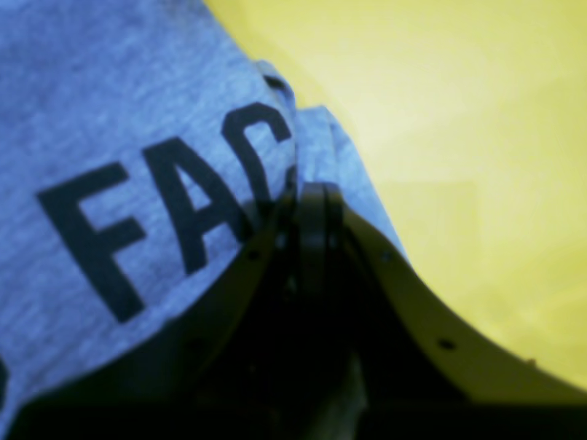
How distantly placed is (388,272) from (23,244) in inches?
4.53

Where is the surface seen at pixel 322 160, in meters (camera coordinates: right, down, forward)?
(0.010, -0.020, 0.113)

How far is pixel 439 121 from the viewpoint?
121 mm

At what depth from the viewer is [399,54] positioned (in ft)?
0.393

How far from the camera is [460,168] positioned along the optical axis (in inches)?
4.78

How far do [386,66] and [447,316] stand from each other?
0.094m

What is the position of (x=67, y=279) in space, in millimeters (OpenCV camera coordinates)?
(-71, 19, 111)

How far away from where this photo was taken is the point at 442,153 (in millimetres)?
121

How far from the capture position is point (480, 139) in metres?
0.121

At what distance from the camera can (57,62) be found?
0.392 feet

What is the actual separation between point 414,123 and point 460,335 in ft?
0.281

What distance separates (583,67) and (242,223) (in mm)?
138

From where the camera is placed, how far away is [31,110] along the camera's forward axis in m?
0.118

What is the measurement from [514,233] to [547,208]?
0.016m

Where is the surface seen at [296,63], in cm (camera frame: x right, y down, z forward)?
(0.1, -5.6, 12.1)

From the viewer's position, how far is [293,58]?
0.399 ft

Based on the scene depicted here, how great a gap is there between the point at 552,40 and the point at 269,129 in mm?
109

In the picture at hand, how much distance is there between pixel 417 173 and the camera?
12.2cm
